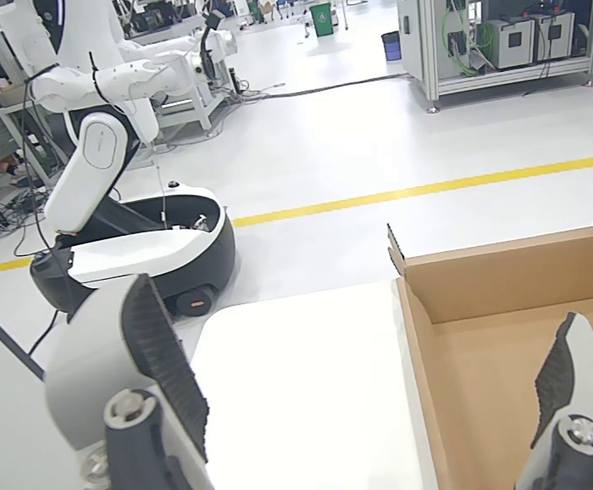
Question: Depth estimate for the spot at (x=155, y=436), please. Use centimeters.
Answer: ~8.1 centimeters.

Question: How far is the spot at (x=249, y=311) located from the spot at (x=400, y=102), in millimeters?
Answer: ~3083 millimeters.

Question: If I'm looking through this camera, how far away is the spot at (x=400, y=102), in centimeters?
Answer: ~320.6 centimeters.

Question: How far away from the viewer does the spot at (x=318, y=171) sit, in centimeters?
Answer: ~255.2 centimeters.

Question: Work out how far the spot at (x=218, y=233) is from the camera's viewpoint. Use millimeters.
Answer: ~1624 millimeters.

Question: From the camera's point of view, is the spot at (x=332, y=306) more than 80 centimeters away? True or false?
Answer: False.

